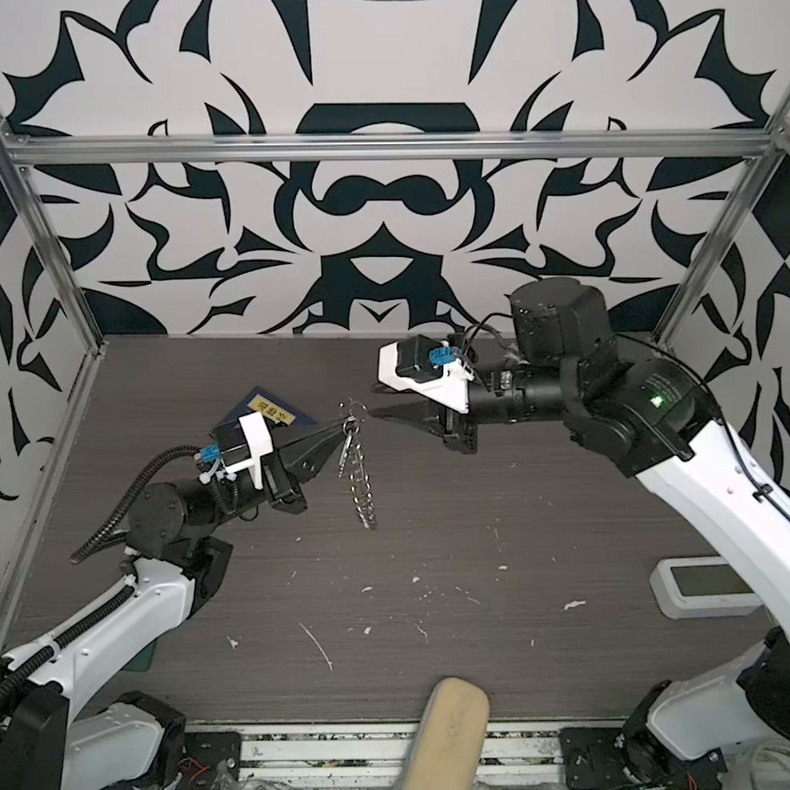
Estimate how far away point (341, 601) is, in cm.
89.6
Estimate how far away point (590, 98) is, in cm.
91.3
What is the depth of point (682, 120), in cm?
93.9
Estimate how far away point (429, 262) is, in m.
1.134
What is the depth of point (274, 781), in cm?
74.5
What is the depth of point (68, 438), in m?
1.125
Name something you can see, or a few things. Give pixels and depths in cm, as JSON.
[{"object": "green case", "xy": [141, 663], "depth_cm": 82.6}, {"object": "beige oblong pouch", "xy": [441, 762], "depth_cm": 72.9}]
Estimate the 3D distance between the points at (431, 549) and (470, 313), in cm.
51.9
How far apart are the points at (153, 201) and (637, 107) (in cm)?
79.2
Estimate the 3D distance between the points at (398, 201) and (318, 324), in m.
0.310
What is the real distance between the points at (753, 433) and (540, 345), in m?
0.752
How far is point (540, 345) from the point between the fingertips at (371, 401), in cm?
18.6
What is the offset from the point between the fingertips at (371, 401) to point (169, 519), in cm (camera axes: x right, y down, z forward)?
-18.3, 10.6, -5.7
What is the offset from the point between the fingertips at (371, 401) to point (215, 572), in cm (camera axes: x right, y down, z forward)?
-16.0, 17.7, 2.3
